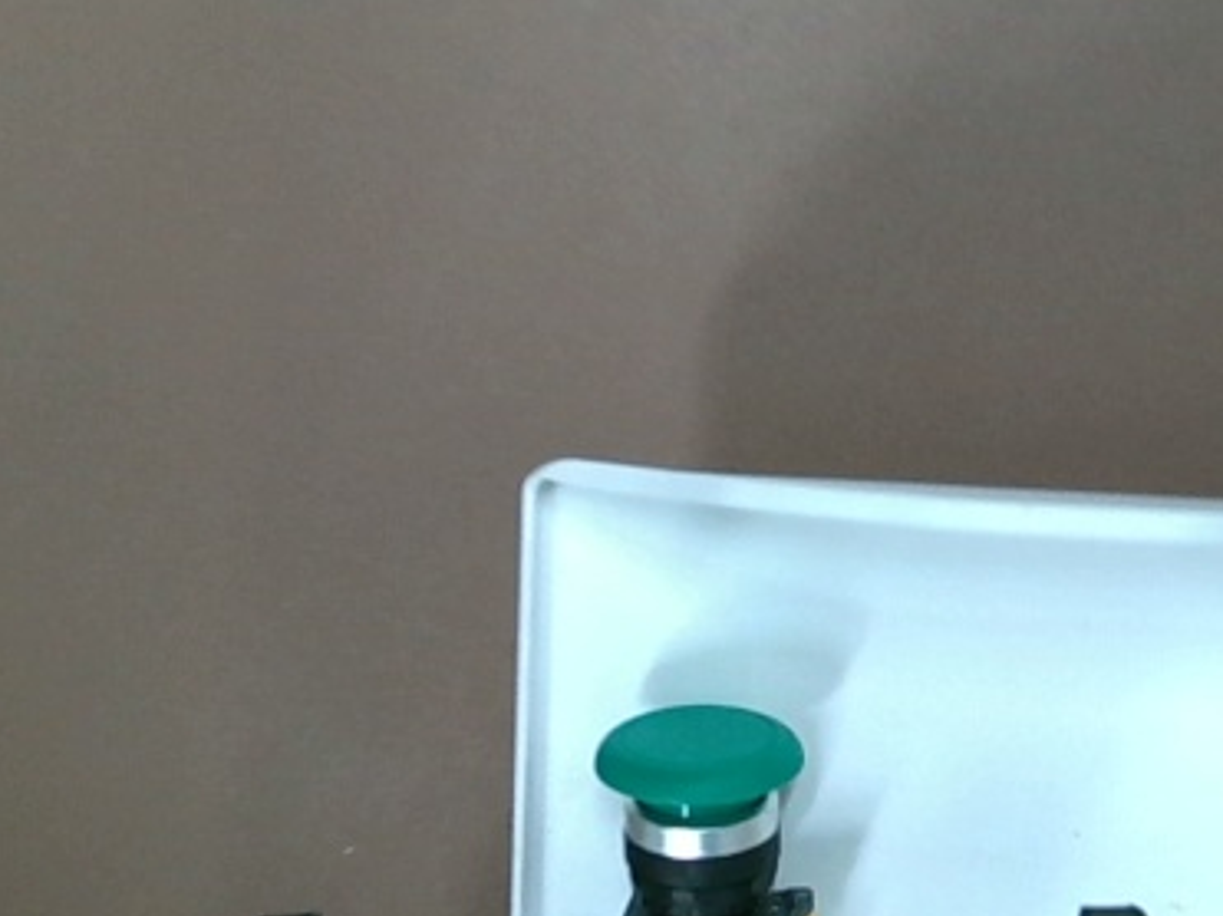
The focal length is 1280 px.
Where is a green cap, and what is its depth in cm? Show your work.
Pixel: (693, 762)
Edge pixels: (598, 766), (802, 766)
Span in the image = 802 - 598 = 204 px
Physical span: about 3.7 cm
Distance from the camera = focal length * physical span / span in the image = 1280 * 3.7 / 204 = 23.2 cm
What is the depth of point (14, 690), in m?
0.339
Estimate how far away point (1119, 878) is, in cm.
26.3
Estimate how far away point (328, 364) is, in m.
0.328
